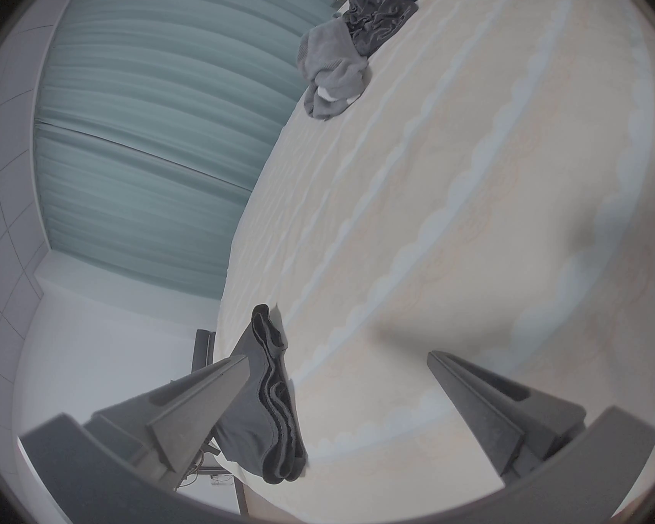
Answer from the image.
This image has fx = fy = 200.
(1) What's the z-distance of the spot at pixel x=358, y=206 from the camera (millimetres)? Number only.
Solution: 180
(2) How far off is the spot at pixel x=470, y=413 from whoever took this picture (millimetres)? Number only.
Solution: 52
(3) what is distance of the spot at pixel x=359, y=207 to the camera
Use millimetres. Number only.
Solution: 179
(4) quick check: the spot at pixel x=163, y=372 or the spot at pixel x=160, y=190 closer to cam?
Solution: spot at pixel x=160, y=190
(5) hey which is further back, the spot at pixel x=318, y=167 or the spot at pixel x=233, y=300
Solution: spot at pixel x=233, y=300
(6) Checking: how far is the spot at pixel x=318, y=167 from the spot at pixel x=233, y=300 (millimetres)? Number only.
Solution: 553
